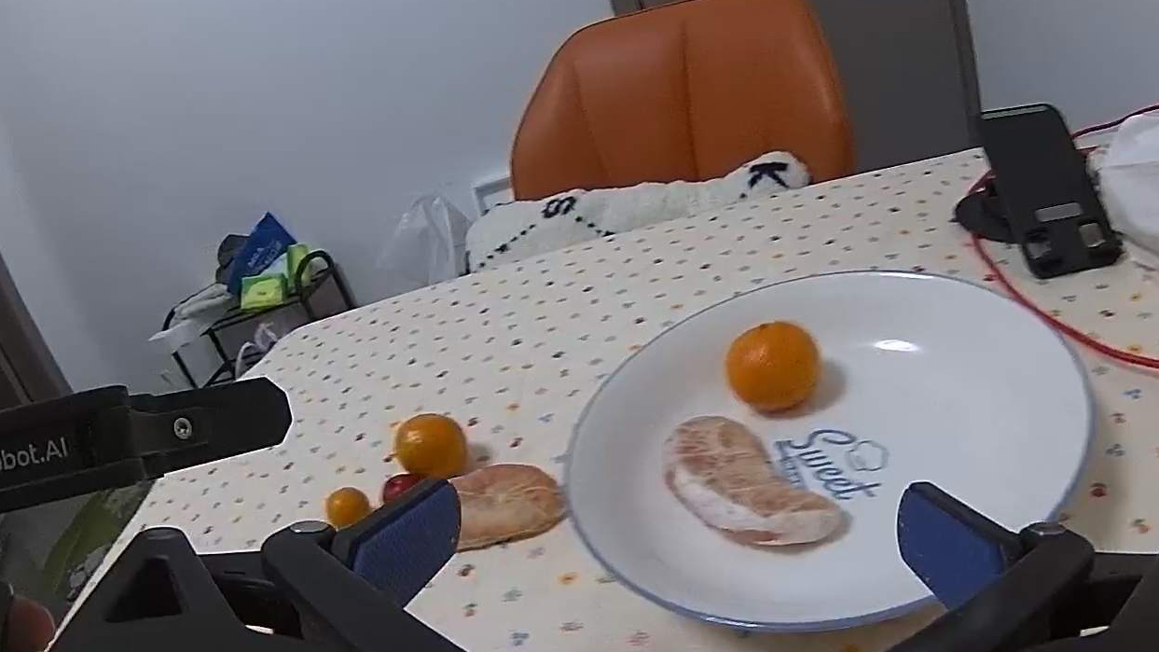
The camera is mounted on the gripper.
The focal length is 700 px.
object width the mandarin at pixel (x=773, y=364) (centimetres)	4.4
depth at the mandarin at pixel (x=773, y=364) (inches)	11.8
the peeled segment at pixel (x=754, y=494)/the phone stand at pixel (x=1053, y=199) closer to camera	peeled segment
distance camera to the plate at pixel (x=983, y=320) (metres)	0.287
